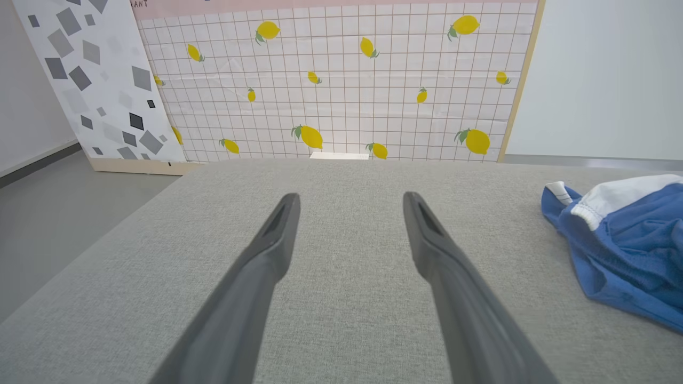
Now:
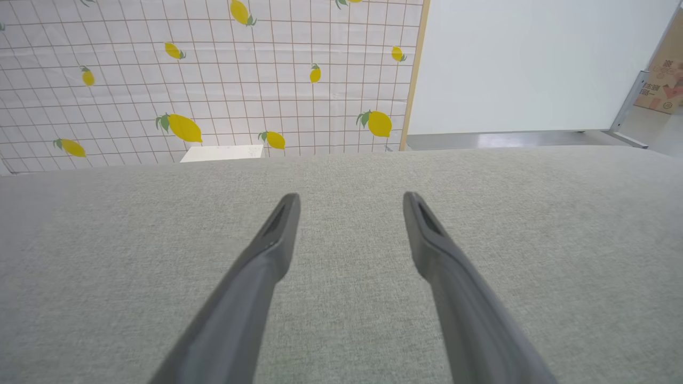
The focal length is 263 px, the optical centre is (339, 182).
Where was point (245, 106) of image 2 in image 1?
[359, 121]
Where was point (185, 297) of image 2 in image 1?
[375, 226]
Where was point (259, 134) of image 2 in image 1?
[367, 145]
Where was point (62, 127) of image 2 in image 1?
[227, 130]
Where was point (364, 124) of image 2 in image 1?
[461, 140]
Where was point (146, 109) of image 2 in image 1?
[286, 121]
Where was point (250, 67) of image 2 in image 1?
[368, 90]
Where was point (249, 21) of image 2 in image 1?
[373, 54]
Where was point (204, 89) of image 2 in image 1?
[330, 107]
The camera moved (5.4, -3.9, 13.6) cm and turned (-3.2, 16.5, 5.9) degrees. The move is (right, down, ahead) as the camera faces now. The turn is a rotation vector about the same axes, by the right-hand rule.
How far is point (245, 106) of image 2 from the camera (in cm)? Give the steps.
Same point in image 1: (359, 121)
Lens distortion: small
Corrected for the turn = (359, 121) rotated by (3.2, -16.5, -5.9) degrees = (275, 106)
Parallax in x = 275 - 245 = 30 px
Pixels from centre = 275 - 339 = -64 px
Depth = (focal length × move right - pixels from centre × move ahead) / parallax = (263 × 5.4 - (-64) × 13.6) / 30 = (1420.2 - (-870.4)) / 30 = 2290.6 / 30 = 76.4 cm
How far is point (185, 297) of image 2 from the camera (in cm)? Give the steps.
Same point in image 1: (375, 226)
Lens distortion: small
Corrected for the turn = (375, 226) rotated by (3.2, -16.5, -5.9) degrees = (302, 211)
Parallax in x = 302 - 185 = 117 px
Pixels from centre = 302 - 339 = -37 px
Depth = (focal length × move right - pixels from centre × move ahead) / parallax = (263 × 5.4 - (-37) × 13.6) / 117 = (1420.2 - (-503.2)) / 117 = 1923.4 / 117 = 16.4 cm
